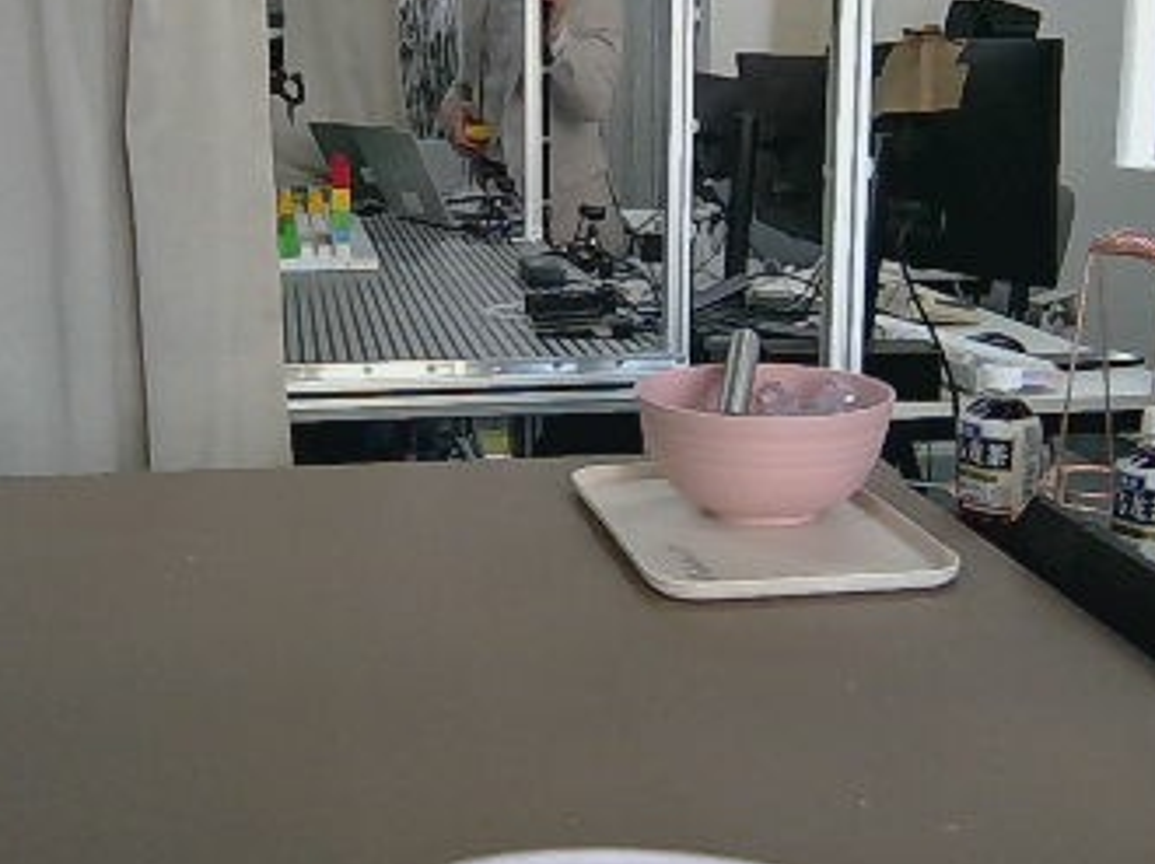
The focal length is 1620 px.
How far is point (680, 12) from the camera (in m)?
2.059
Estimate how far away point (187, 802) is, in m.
0.791
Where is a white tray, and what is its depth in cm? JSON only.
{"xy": [866, 547], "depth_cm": 116.6}
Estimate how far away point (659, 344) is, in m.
2.142
